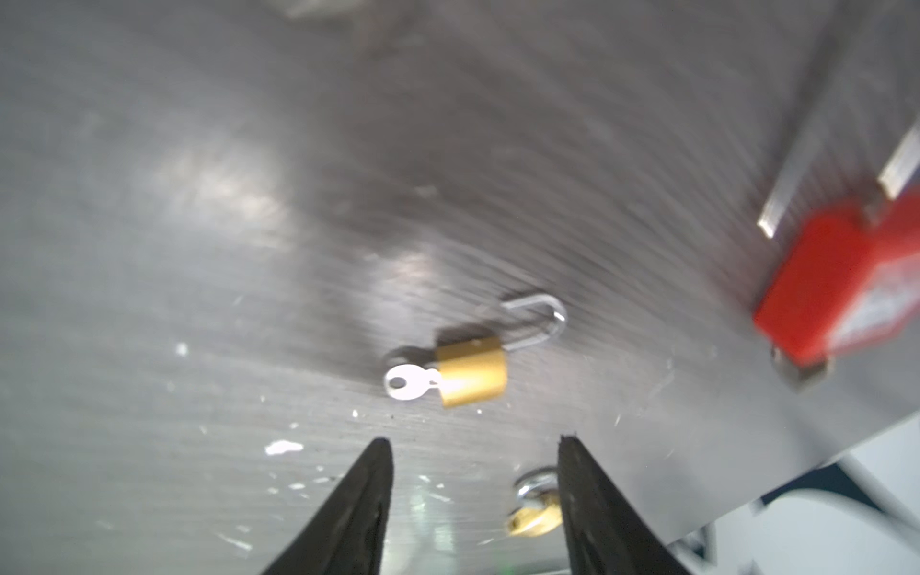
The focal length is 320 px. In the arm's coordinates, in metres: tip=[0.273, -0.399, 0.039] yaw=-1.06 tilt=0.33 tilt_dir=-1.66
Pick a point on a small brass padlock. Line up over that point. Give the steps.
Small brass padlock: pixel (467, 374)
Going straight down, the gripper lands at: (451, 390)
Error right in the image ≈ 0.003 m
Error up in the image ≈ 0.019 m
Image right, in the arm's axes = (cos(yaw), sin(yaw)) = (cos(-1.06), sin(-1.06)) = (0.489, -0.872)
Image up, in the arm's axes = (-sin(yaw), cos(yaw)) = (0.872, 0.489)
Move = error right × image right + error up × image up = 0.003 × (0.489, -0.872) + 0.019 × (0.872, 0.489) = (0.018, 0.007) m
Target = tip + move = (0.273, -0.399) + (0.018, 0.007) = (0.291, -0.392) m
Distance to move = √(0.018² + 0.007²) = 0.019 m
Lined up to begin with (within 0.02 m)? 0.019 < 0.02, so yes
